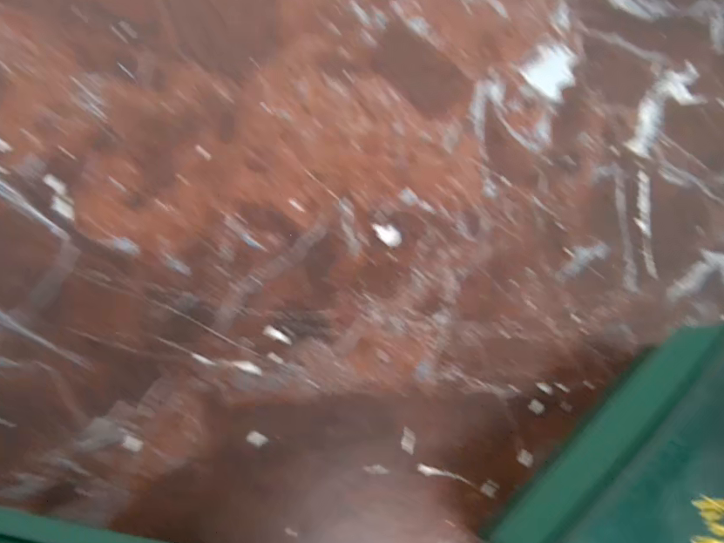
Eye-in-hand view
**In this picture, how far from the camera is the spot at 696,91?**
22.4 cm

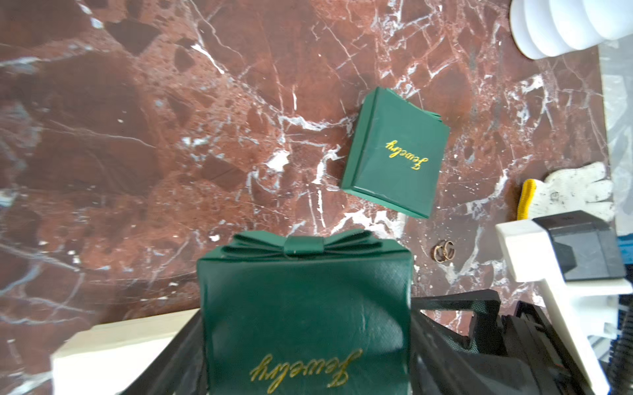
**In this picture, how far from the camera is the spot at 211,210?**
17.5 cm

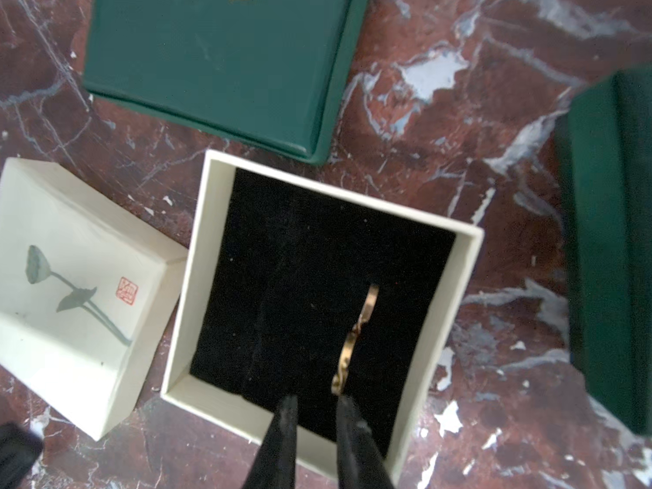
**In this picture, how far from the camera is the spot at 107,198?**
14.0 cm

